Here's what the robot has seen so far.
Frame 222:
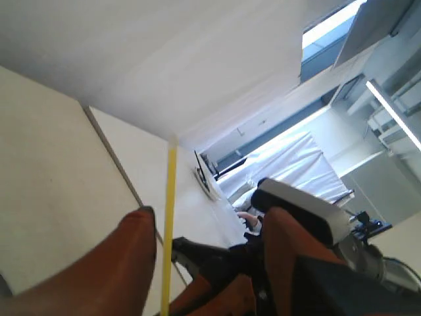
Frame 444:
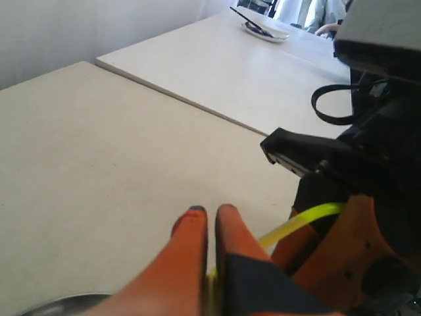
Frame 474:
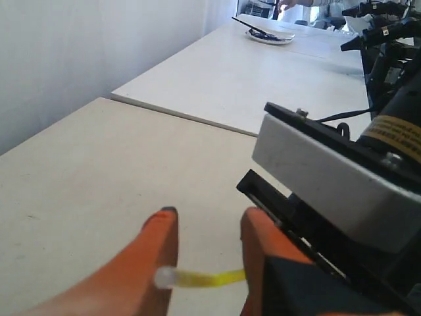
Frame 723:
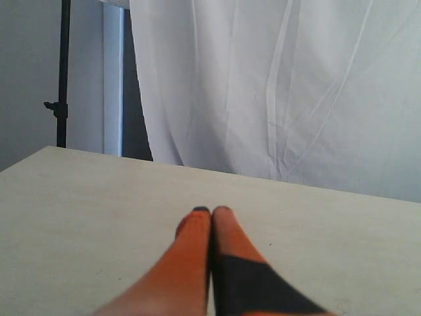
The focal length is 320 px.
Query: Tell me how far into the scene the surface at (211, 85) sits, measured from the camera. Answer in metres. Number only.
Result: 0.8
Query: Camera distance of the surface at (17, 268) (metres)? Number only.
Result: 0.4
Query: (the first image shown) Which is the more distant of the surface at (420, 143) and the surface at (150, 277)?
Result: surface at (420, 143)
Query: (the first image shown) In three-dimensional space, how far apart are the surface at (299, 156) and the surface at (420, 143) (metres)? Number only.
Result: 1.4
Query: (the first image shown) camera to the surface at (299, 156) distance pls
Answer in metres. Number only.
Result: 3.2
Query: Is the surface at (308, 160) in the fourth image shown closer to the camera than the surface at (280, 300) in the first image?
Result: Nope
